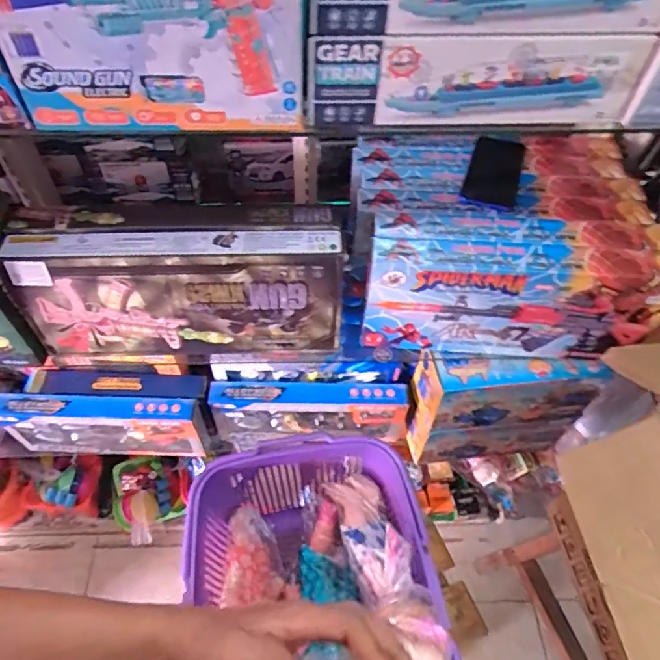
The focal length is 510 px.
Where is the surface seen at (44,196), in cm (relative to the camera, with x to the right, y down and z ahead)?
(-54.0, -25.2, 94.4)

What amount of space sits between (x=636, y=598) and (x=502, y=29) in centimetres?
57.2

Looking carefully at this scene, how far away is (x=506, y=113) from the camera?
47.5cm

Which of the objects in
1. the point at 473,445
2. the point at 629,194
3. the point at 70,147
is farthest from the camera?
the point at 473,445

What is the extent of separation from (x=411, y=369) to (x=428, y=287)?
0.310m

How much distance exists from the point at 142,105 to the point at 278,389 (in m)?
0.583

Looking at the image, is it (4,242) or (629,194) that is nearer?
(4,242)

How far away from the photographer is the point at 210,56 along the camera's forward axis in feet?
1.365

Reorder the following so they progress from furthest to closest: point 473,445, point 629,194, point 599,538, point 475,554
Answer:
point 475,554
point 473,445
point 629,194
point 599,538

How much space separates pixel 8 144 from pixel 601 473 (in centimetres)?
102.4

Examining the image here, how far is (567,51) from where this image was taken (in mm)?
427

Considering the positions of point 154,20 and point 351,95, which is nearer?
point 154,20

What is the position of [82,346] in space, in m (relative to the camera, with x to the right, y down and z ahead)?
(-0.367, 0.024, 0.751)

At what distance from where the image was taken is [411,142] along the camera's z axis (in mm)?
788

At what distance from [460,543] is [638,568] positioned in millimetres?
930

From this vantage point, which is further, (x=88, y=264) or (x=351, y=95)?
(x=88, y=264)

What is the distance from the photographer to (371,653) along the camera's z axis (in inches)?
15.22

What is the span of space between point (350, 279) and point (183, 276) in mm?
283

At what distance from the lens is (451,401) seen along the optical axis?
2.731ft

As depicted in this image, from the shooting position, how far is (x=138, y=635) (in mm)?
402

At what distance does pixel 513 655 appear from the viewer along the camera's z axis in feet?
4.289

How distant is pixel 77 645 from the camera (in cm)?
39.9

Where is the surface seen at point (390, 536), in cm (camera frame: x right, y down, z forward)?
(7.2, 24.6, 62.8)
